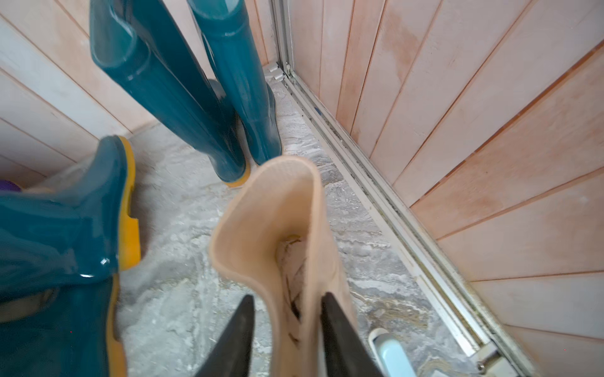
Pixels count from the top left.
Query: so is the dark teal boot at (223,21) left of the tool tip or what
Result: Yes
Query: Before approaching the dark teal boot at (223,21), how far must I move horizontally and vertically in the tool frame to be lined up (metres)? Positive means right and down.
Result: (-0.052, -0.121)
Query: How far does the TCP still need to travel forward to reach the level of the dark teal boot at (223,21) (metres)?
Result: 0.134
